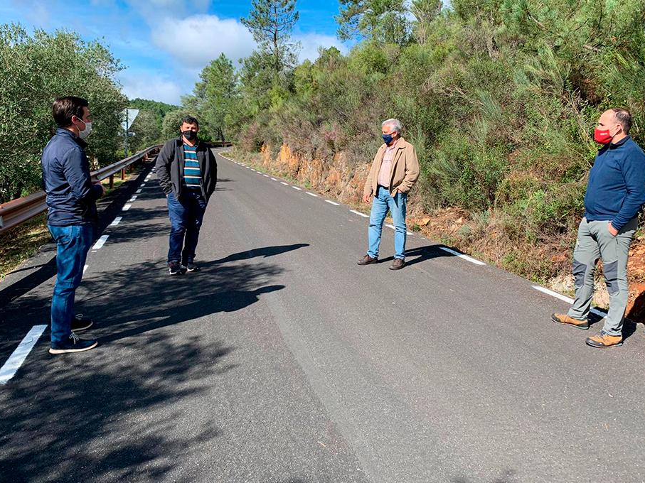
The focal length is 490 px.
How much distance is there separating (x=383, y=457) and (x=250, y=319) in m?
2.44

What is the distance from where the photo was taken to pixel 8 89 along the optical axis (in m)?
10.5

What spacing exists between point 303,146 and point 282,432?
2030 centimetres

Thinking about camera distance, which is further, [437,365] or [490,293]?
[490,293]

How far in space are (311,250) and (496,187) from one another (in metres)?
3.76

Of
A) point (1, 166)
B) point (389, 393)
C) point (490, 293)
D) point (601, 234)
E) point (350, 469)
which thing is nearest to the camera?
point (350, 469)

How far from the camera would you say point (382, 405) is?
3.43 metres

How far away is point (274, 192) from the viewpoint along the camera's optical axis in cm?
1689

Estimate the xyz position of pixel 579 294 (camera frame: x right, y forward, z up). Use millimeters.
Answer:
(2534, 4926, -523)

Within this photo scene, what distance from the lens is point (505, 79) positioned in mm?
10486

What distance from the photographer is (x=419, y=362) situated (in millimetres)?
4097

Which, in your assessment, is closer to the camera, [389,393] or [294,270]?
[389,393]

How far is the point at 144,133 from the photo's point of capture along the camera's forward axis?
159 feet

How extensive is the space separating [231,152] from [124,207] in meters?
35.4

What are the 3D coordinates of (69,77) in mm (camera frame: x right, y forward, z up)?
(-8512, 16457, 5535)

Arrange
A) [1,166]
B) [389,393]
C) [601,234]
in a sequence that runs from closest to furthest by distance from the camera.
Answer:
[389,393] < [601,234] < [1,166]

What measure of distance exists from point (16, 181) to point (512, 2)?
38.7 ft

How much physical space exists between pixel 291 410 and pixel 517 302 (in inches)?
134

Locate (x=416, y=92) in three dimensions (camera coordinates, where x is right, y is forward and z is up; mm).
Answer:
(2415, 12772, 3838)

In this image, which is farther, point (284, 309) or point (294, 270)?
point (294, 270)

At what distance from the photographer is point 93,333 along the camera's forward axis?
4.54m

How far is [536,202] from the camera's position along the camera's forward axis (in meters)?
7.35

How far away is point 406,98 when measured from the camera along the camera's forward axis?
13042 mm
